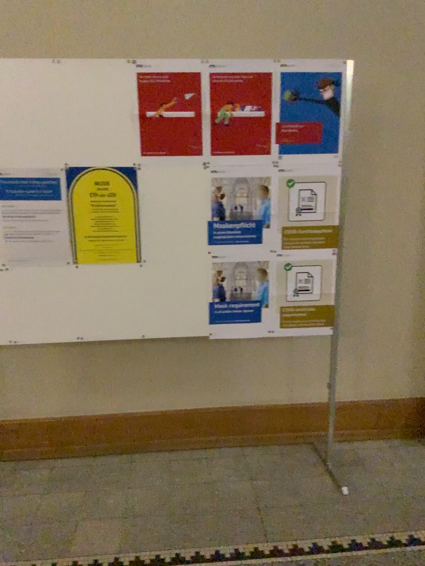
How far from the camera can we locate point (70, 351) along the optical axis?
8.02 feet

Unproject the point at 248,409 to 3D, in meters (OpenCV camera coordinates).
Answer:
(0.20, 0.73, 2.59)

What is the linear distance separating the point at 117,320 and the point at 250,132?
102 cm

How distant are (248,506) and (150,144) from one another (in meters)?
1.66

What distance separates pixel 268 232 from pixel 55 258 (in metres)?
0.95

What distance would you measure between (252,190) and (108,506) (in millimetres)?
1567

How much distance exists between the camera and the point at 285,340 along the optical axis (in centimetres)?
249

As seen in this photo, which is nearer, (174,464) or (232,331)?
(232,331)

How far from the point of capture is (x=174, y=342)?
2.48 meters

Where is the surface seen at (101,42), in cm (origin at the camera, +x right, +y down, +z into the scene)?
(-50, -107, 212)

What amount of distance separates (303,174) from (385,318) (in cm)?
100

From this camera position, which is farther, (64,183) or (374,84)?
(374,84)

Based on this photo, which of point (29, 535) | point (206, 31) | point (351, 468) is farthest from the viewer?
point (351, 468)

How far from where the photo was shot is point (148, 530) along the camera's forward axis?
1979mm

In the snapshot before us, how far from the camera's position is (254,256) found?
213cm

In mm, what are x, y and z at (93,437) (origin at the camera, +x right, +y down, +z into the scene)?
(-637, 866, 2516)

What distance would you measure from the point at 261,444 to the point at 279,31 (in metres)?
2.11

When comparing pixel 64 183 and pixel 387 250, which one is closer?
pixel 64 183

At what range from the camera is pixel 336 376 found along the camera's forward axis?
2.60 meters

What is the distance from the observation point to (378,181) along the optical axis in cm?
238

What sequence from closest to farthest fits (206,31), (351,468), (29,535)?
(29,535) < (206,31) < (351,468)

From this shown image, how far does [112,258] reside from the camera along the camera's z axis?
6.80 ft

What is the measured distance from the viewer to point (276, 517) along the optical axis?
2.05 m
